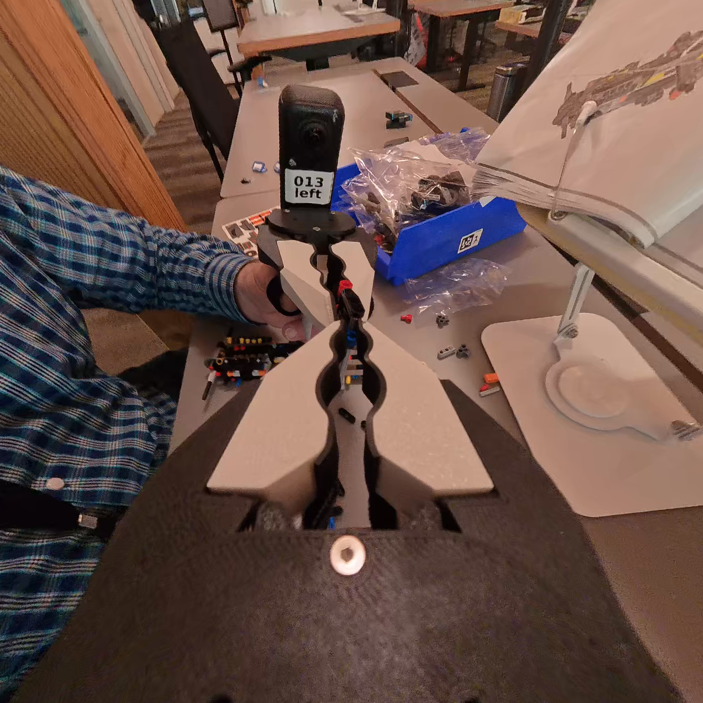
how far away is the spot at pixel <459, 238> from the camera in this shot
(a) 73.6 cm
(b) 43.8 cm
b

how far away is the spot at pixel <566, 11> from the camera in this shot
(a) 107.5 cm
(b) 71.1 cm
b

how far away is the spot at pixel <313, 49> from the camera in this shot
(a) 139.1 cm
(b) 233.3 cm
a

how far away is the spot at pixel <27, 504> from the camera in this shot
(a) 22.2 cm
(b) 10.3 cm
a

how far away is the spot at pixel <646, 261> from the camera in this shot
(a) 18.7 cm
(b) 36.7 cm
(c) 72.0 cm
a

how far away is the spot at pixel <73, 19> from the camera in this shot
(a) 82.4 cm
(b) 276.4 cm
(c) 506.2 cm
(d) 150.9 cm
b

